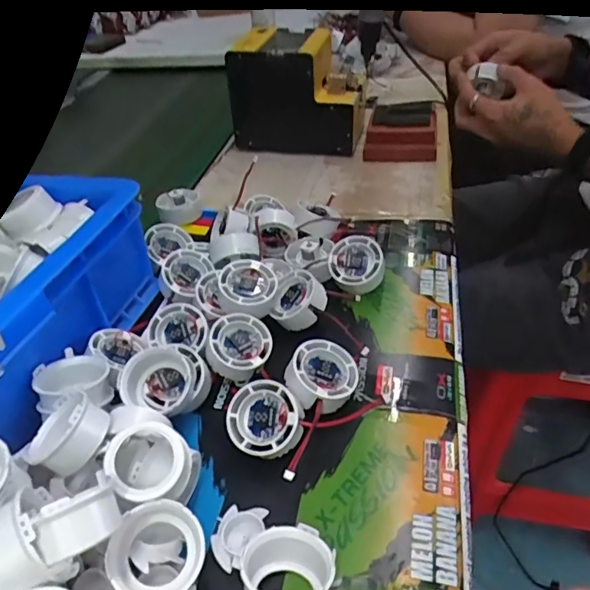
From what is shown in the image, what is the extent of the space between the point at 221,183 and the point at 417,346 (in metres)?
0.414

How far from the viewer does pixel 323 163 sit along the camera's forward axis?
0.776 metres

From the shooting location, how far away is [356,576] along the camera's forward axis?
0.320 m

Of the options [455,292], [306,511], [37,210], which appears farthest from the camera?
[455,292]

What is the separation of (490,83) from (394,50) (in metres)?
0.465

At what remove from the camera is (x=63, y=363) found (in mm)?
412

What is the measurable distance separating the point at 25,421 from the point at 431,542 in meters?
0.293

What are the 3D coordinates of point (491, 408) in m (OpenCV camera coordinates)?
(0.312, 0.179, 0.826)

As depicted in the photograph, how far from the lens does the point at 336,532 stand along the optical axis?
0.343 metres

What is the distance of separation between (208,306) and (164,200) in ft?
0.739

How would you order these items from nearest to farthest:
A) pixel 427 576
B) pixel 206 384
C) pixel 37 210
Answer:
pixel 427 576 → pixel 206 384 → pixel 37 210

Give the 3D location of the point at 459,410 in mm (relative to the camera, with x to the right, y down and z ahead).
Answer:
(130, 91, 412)

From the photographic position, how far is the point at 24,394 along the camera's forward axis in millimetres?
385

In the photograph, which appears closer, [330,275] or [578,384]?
[330,275]

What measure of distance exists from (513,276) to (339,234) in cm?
28.3

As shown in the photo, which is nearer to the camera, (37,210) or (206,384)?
(206,384)

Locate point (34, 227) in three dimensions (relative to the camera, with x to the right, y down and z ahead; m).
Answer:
(-0.236, -0.061, 0.471)

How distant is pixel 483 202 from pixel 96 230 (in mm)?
660

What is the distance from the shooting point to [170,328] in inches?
18.67

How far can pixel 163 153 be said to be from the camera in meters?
0.822

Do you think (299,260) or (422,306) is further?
(299,260)

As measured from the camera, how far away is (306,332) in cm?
48.9

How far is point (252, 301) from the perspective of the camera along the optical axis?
0.472 meters
